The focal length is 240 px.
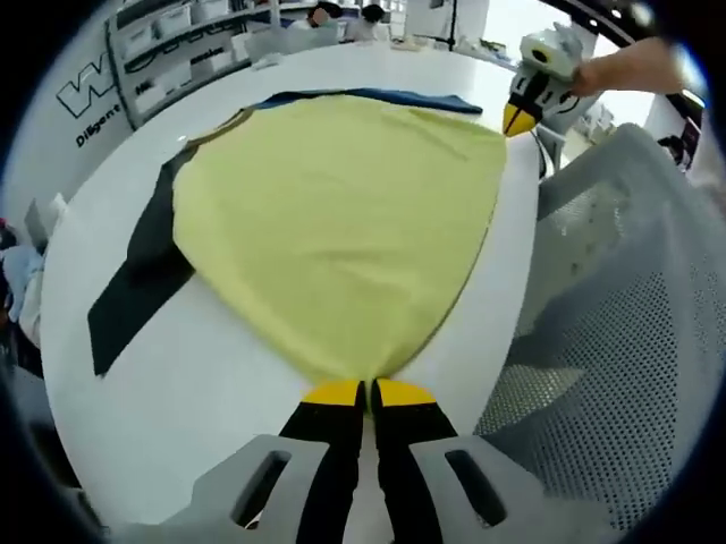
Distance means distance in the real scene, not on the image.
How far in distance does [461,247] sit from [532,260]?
2.85 inches

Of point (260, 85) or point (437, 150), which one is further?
point (260, 85)

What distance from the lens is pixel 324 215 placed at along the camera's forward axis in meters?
0.181

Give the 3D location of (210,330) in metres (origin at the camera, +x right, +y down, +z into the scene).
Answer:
(-0.109, 0.041, 0.138)

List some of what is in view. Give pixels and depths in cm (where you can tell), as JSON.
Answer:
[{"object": "pale yellow garment", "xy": [340, 214], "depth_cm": 18.2}, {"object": "white table", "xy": [217, 374], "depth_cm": 12.4}, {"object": "black strip", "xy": [136, 283]}]

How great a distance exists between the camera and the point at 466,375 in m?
0.130

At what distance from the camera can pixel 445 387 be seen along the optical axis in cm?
12.7

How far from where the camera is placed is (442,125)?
0.277 m

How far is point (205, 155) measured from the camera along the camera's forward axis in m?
0.237

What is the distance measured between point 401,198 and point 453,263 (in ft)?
0.232

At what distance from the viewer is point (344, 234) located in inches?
6.79

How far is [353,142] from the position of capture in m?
0.240

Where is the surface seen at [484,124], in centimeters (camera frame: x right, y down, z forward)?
(19.7, -24.8, 31.4)

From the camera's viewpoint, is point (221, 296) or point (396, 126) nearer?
point (221, 296)

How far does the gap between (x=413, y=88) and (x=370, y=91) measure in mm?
129

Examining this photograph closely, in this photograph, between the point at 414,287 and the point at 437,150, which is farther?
the point at 437,150

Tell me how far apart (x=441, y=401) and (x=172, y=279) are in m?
0.224

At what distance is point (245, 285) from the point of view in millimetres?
148
